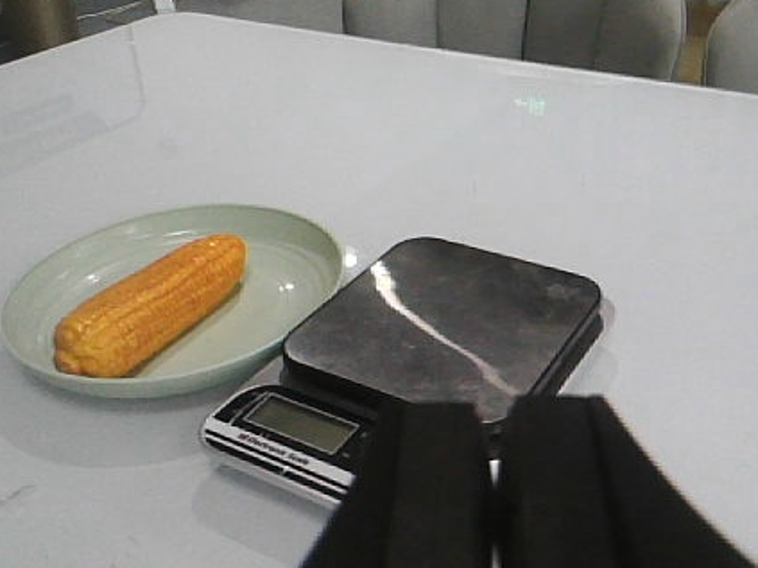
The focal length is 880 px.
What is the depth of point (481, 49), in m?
1.30
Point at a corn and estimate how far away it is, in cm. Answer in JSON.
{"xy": [133, 318], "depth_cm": 48.0}
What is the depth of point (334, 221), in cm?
65.8
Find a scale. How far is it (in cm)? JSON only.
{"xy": [445, 321], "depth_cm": 47.2}
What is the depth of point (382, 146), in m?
0.78
